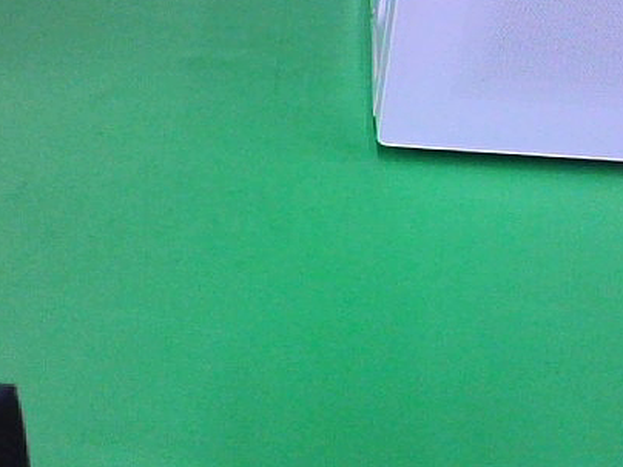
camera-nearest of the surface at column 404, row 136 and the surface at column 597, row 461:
the surface at column 597, row 461
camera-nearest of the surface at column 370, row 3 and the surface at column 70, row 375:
the surface at column 70, row 375
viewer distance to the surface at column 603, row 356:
44 cm
